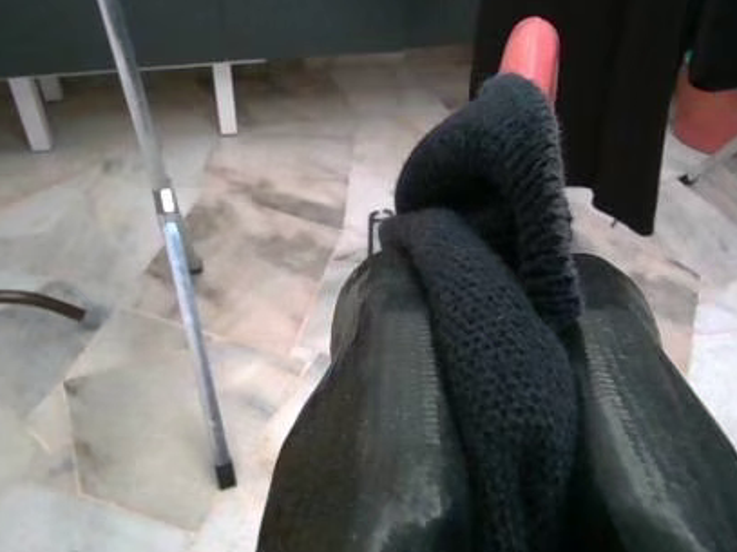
> depth of point 220,165
(Unit: inches) Leave out the unit.
61.4
> Which has the lower depth value, point 95,370 or point 498,294?
point 498,294
> How far into the scene is point 444,314, counting from the camera in inches? Leave out the unit.
2.7
